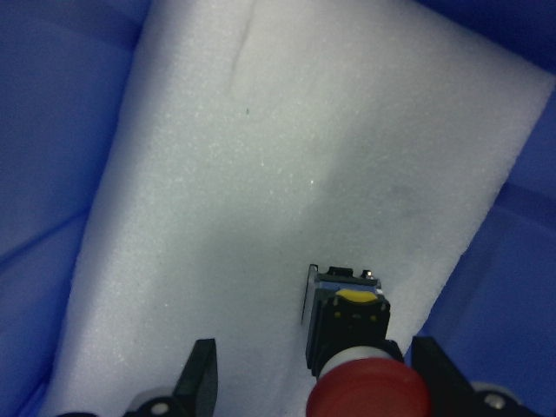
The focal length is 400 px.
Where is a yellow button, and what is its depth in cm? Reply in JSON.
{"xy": [354, 295], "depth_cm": 15.3}
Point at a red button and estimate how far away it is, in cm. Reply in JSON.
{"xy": [369, 387], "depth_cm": 11.2}
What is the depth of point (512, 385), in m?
0.143
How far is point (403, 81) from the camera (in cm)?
17.0
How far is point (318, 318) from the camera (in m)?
0.156
